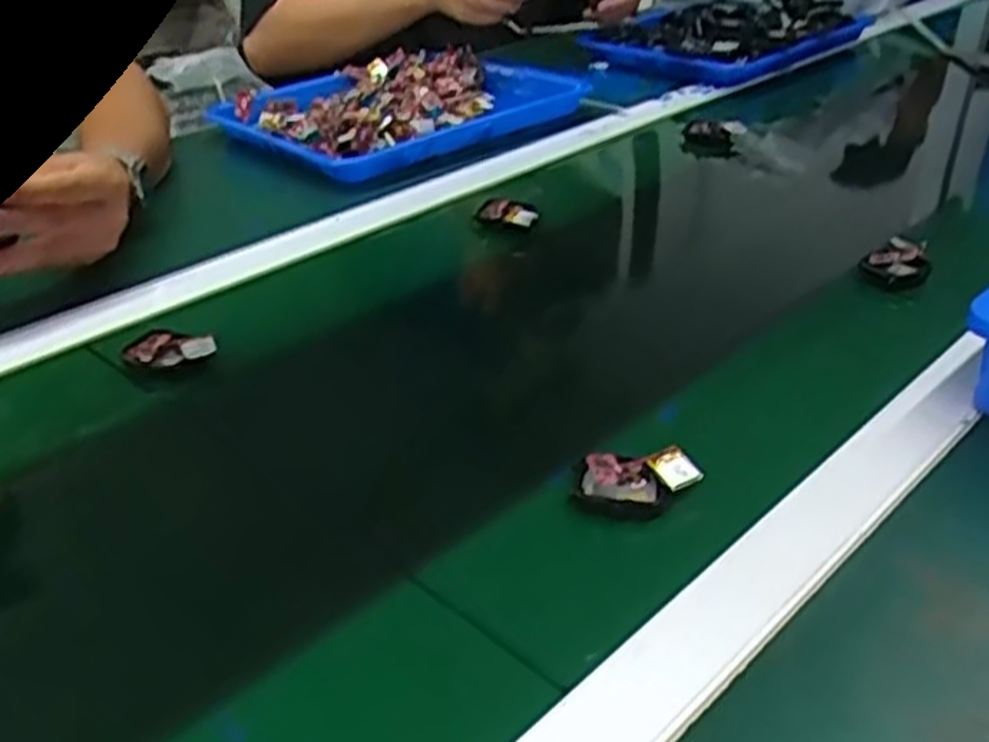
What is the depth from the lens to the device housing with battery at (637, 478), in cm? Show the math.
Edges: (574, 488), (703, 478)
Real span parallel to the image plane ≈ 6.3 cm
Span in pixels = √((703 − 574)² + (488 − 478)²) = 129 px
Focal length ≈ 960 px
Depth = focal length × real span ÷ span in pixels = 960 × 6.3 ÷ 129 = 46.9 cm
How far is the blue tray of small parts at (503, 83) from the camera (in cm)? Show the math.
Edges: (206, 116), (589, 85)
Real span parallel to the image plane ≈ 40.0 cm
Span in pixels = √((589 − 206)² + (116 − 85)²) = 384 px
Depth = focal length × real span ÷ span in pixels = 960 × 40.0 ÷ 384 = 100.0 cm
